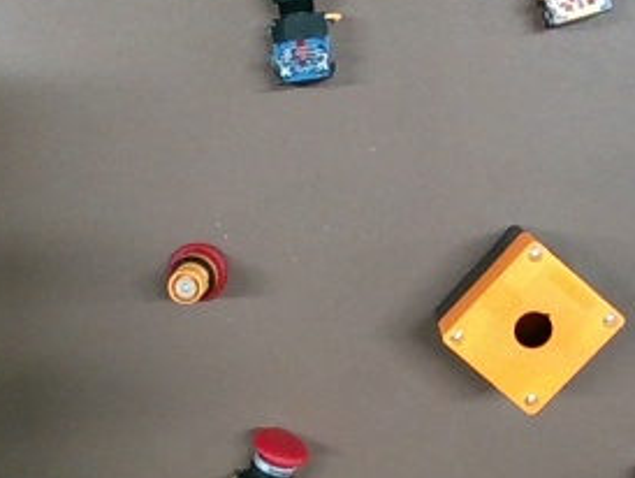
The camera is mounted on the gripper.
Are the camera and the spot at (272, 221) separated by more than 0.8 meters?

No

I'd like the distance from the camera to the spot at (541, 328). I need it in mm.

517 millimeters

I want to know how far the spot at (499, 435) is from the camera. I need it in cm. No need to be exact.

59 centimeters

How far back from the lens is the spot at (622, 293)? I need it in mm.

566 millimeters

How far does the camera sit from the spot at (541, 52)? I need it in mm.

543 millimeters

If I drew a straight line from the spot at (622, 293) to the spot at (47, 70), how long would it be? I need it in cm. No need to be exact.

38 centimeters

